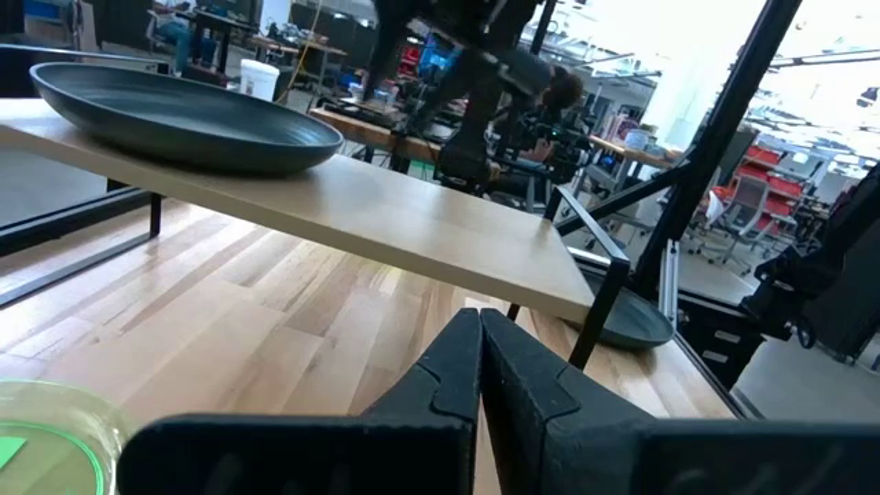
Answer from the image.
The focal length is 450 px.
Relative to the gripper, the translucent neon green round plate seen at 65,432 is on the left.
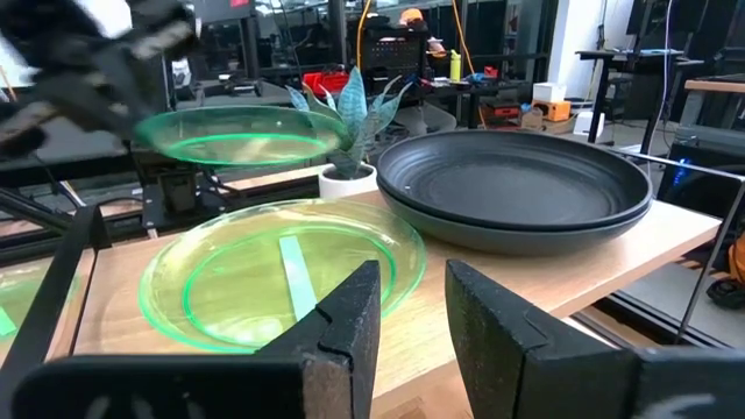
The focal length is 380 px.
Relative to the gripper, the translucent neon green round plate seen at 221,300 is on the left.
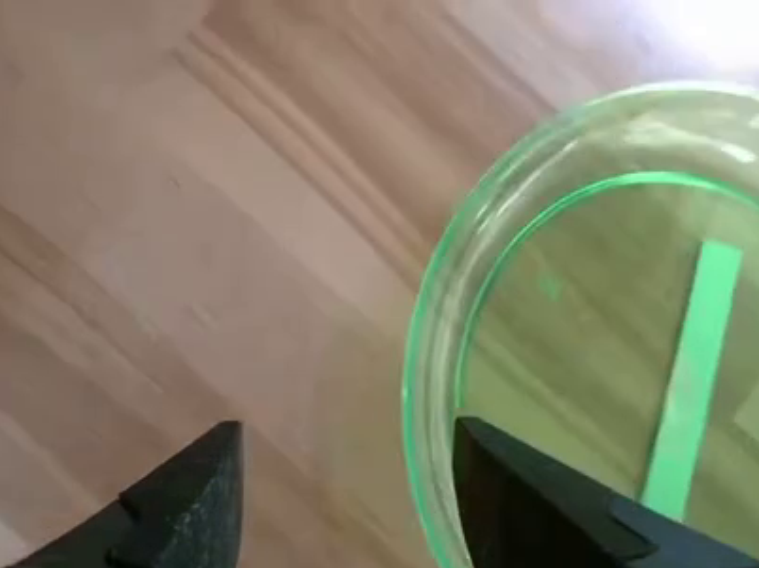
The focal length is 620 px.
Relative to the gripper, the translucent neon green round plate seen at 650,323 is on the right.
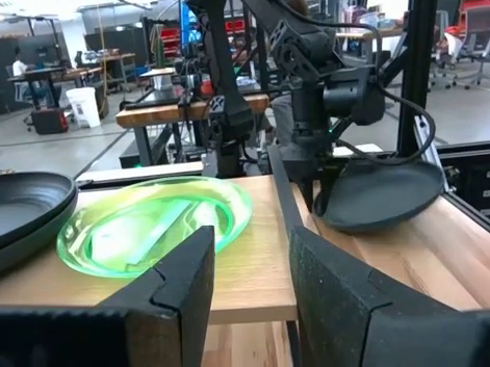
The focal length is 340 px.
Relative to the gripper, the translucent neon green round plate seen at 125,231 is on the left.
